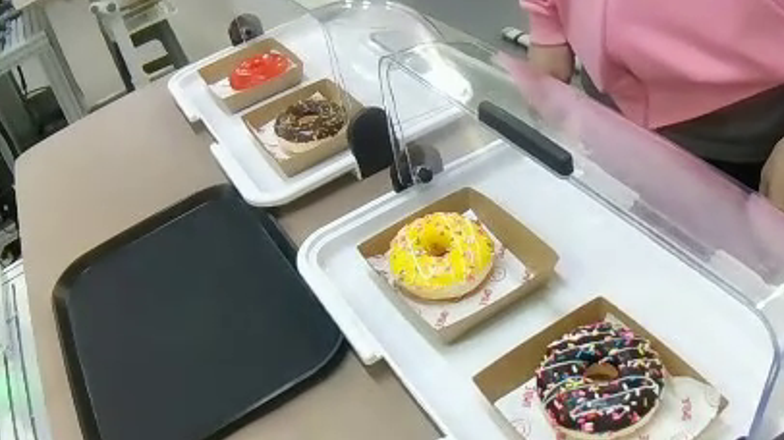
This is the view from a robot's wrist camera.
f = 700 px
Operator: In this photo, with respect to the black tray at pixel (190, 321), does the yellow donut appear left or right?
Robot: right
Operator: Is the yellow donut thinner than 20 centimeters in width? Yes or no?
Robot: yes
